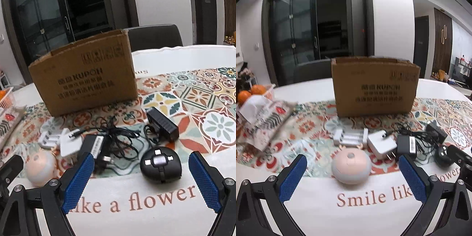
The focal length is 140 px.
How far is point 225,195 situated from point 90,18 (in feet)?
11.897

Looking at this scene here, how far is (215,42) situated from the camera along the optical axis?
6.809 feet

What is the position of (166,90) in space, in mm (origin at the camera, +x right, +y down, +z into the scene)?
(116, -66, 319)

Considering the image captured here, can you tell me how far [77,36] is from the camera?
111.68 inches

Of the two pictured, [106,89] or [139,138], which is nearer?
[139,138]

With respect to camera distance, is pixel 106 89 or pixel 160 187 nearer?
pixel 160 187

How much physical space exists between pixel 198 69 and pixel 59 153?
44.4 cm

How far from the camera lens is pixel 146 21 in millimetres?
1135

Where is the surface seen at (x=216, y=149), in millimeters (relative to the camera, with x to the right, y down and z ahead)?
(150, 51, 173)

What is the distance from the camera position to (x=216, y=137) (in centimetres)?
18.9

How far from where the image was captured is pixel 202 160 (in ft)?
0.281

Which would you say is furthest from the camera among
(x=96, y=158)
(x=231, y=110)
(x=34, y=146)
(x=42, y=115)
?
(x=42, y=115)

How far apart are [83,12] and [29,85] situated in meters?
2.963

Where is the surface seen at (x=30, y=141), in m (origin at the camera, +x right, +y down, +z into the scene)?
(-0.228, 0.058, 0.307)

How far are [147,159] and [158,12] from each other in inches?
57.34

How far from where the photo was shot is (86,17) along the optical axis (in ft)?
8.685

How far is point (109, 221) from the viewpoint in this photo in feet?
0.475

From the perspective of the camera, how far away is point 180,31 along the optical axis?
3.864ft

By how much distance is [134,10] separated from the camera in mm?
1061

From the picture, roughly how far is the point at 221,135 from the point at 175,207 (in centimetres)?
14.4

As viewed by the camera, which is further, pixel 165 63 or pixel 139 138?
pixel 165 63

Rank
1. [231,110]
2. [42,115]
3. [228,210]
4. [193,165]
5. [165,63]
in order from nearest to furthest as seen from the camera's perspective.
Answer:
[228,210] → [193,165] → [231,110] → [42,115] → [165,63]

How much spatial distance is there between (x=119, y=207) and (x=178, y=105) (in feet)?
0.738
